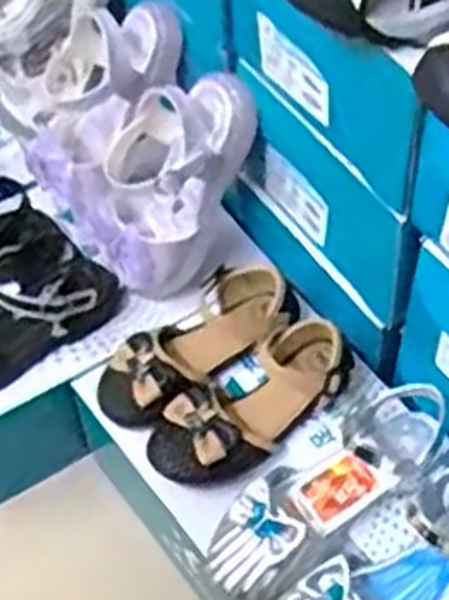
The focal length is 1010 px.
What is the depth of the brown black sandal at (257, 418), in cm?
77.0
